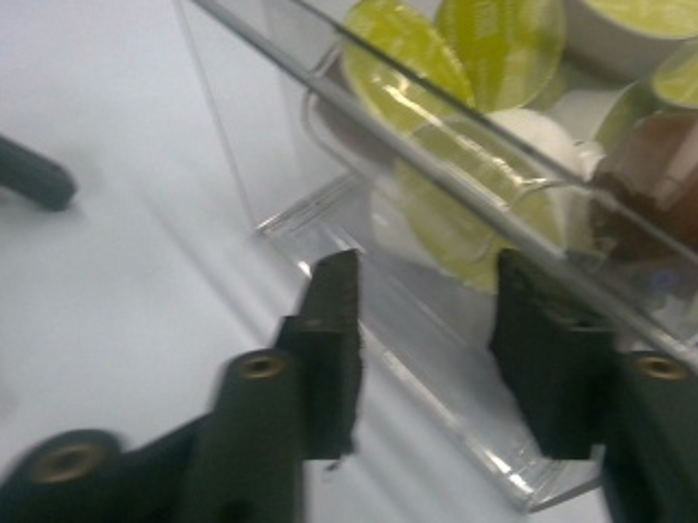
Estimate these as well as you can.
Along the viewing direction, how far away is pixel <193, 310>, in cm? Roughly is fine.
~20 centimeters.
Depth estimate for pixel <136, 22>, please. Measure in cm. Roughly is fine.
~33 centimeters.
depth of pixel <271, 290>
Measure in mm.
~201 millimeters.
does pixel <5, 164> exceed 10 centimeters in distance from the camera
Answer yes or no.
Yes.
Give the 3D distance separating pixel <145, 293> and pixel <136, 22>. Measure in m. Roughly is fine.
~0.22 meters.
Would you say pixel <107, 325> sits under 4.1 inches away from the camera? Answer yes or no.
No.
